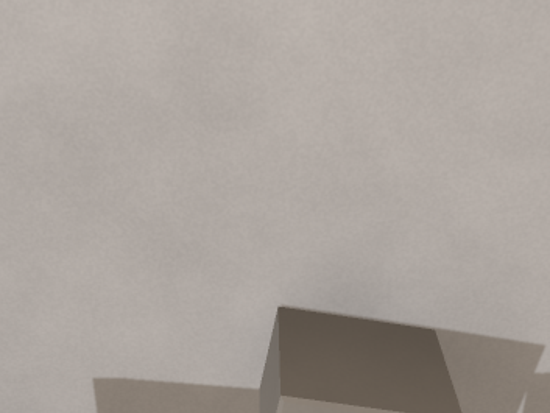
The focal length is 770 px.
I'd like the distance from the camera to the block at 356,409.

The block at 356,409 sits about 13.5 centimeters away.

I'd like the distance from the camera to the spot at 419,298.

The spot at 419,298 sits about 15.8 centimeters away.

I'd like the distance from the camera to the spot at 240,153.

The spot at 240,153 sits about 14.3 centimeters away.

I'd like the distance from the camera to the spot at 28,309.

The spot at 28,309 sits about 15.8 centimeters away.

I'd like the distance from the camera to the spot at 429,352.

The spot at 429,352 sits about 15.3 centimeters away.

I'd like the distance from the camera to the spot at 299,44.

The spot at 299,44 sits about 13.3 centimeters away.

